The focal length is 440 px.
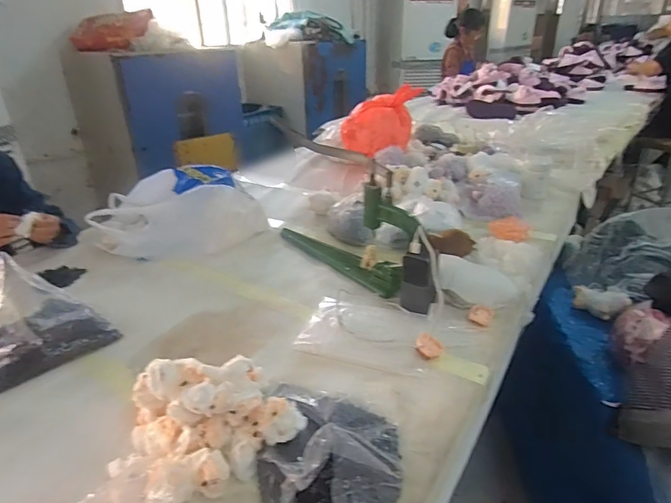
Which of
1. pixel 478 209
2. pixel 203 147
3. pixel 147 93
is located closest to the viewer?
pixel 478 209

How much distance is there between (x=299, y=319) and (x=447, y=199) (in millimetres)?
603

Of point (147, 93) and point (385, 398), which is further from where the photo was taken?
point (147, 93)

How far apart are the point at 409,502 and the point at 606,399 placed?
22.42 inches

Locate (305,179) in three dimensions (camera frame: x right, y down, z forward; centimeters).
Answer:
(-10.5, -25.1, 154.0)

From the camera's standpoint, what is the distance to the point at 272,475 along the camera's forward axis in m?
0.518

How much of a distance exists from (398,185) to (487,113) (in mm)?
1067

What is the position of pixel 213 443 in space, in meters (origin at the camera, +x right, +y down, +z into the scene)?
(-0.151, 0.238, 0.549)

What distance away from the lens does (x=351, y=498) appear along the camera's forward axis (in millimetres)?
476

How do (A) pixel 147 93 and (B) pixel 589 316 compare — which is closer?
(B) pixel 589 316

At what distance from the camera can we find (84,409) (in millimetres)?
679

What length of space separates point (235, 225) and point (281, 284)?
0.757ft

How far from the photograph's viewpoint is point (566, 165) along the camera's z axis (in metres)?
1.372

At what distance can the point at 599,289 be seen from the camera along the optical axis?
1113 mm

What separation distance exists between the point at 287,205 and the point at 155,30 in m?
1.443

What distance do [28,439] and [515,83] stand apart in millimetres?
2370

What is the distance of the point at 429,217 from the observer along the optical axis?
1067mm

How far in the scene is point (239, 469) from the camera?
0.530 metres

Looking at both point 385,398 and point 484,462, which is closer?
point 385,398

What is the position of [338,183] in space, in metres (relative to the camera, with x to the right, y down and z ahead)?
(0.009, -0.224, 1.467)

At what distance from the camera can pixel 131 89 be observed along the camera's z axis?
2.174 m

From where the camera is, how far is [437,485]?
1.767 ft

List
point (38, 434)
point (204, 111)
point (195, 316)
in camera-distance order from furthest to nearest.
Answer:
point (204, 111) → point (195, 316) → point (38, 434)
